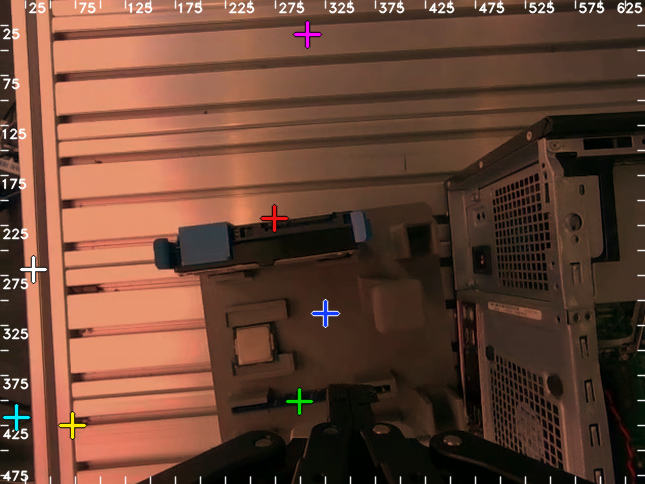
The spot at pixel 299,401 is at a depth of 34.3 centimetres.
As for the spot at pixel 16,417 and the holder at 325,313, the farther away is the spot at pixel 16,417.
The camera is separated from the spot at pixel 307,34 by 39.1 centimetres.
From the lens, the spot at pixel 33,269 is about 37.0 centimetres away.
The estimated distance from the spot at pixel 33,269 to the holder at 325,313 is 27.2 centimetres.
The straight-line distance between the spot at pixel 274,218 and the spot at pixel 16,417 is 127.4 centimetres.
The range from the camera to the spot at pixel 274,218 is 38.0 centimetres.
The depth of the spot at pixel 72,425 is 36.5 centimetres.
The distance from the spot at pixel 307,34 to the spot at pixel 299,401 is 33.8 centimetres.
